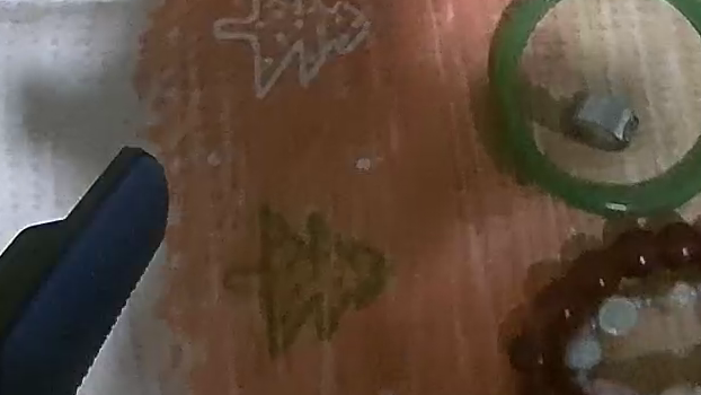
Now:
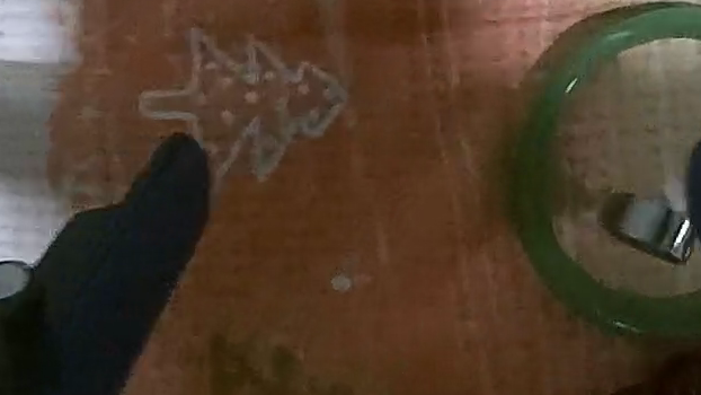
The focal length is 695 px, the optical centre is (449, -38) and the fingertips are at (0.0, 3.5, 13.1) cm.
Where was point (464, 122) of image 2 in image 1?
[457, 44]
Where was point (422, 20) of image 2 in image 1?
out of view
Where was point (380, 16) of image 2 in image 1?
out of view
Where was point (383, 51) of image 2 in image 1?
out of view
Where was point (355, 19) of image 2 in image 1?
out of view
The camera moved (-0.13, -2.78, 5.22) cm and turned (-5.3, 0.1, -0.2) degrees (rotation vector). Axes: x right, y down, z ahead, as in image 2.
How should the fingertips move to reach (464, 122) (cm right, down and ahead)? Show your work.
Same point in image 1: (457, 44)
Lens distortion: small
With the camera's turn undone = (457, 44) rotated by (5.3, -0.1, 0.2) degrees = (456, -21)
Parallax in y = -21 - 122 = -143 px
Pixels from centre = -21 - (-38) = 17 px
Depth = (focal length * move down - pixels from centre * move ahead) / parallax = (695 * (-2.78) - 17 * 5.22) / (-143) = (-1932.1 - 88.74) / (-143) = -2020.84 / (-143) = 14.1 cm
Right of the camera = (x - centre x) * depth / focal length = (464 - 449) * 14.1 / 695 = 0.3 cm
Down from the camera = (y - centre y) * depth / focal length = (122 - (-38)) * 14.1 / 695 = 3.2 cm
Offset = (right, down, depth) - fingertips = (0.3, 3.2, 14.1) - (0.0, 3.5, 13.1) = (0.3, -0.3, 1.0) cm
Between the fingers? maybe
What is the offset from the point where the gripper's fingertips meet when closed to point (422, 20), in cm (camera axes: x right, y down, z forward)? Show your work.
Same point in image 1: out of view, so can't triangulate
Estimated depth ~ 14.4 cm
Right of the camera = (x - centre x) * depth / focal length = (422 - 449) * 14.4 / 695 = -0.6 cm
Down from the camera = (y - centre y) * depth / focal length = (20 - (-38)) * 14.4 / 695 = 1.2 cm
Offset = (right, down, depth) - fingertips = (-0.6, 1.2, 14.4) - (0.0, 3.5, 13.1) = (-0.6, -2.3, 1.3) cm
Between the fingers? no
